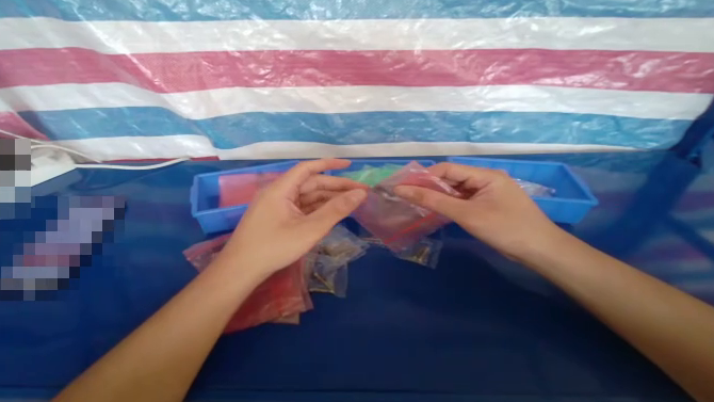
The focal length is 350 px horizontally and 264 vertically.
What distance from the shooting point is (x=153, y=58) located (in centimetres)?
40.1

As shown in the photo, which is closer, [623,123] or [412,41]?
[412,41]

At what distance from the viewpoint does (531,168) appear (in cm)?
48.9

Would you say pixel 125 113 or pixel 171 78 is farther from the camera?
pixel 125 113

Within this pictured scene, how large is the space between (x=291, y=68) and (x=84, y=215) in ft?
1.263

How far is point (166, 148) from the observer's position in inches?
22.90

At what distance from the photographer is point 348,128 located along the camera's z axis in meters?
0.568

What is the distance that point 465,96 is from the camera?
0.557m

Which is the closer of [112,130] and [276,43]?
[276,43]

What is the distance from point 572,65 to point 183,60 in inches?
22.52

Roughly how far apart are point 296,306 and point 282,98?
38.2 centimetres

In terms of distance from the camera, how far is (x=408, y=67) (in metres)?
0.493

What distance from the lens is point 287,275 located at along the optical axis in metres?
0.352

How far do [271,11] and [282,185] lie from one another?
33.2cm

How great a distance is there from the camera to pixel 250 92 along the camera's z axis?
0.503m

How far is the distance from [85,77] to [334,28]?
15.94 inches

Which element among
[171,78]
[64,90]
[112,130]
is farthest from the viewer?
[112,130]

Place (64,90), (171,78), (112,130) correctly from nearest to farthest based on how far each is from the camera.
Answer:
1. (171,78)
2. (64,90)
3. (112,130)

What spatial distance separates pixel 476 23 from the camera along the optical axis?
46.5 centimetres

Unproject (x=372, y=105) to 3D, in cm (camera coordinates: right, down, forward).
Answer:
(2.6, -20.2, 54.4)

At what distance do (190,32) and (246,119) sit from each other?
7.40 inches

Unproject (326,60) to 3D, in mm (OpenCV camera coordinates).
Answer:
(-43, -273, 475)

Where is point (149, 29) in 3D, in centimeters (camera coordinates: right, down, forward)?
(-27.8, -30.1, 38.7)
